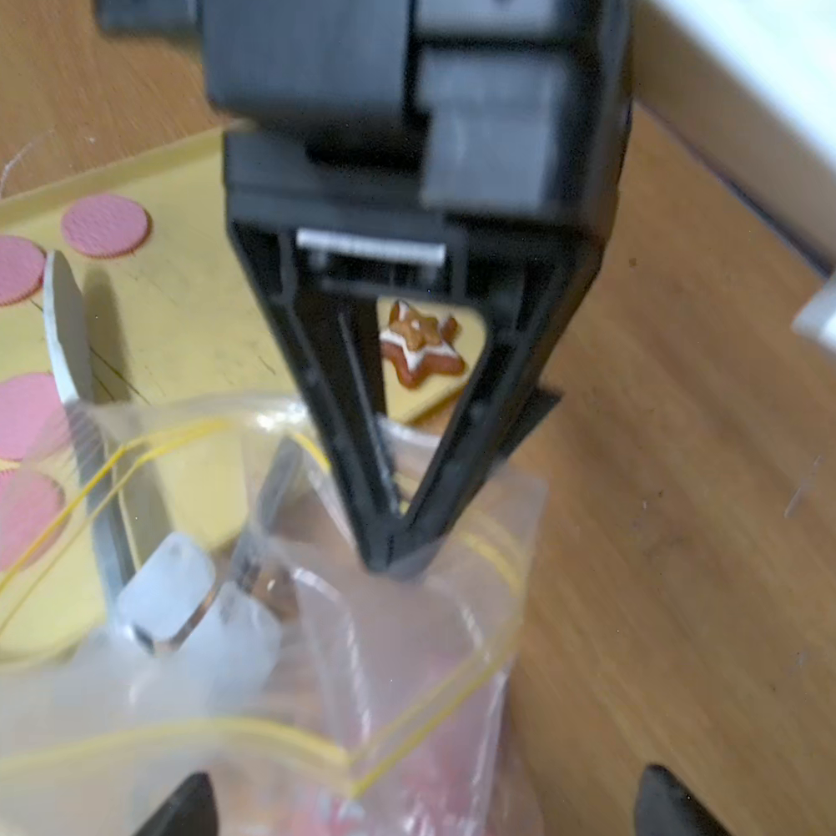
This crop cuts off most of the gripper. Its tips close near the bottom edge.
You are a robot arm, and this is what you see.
> Compute the lateral displacement of the scratched matt plastic yellow tray near (x=182, y=340) from the center of the fingertips. Use cm. Tell me briefly.
11.9 cm left, approximately.
> What's the approach distance from the fingertips to the scratched matt plastic yellow tray near (x=182, y=340), in cm? Tell me briefly.
Roughly 22.0 cm ahead of the tips.
